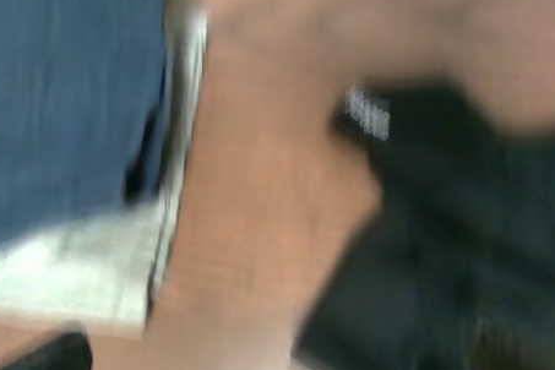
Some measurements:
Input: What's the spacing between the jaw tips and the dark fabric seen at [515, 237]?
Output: Around 26.0 cm.
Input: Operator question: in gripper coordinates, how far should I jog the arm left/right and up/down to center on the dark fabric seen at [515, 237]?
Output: Right 17.2 cm, down 7.6 cm.
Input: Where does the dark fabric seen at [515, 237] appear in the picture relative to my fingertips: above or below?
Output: Above.
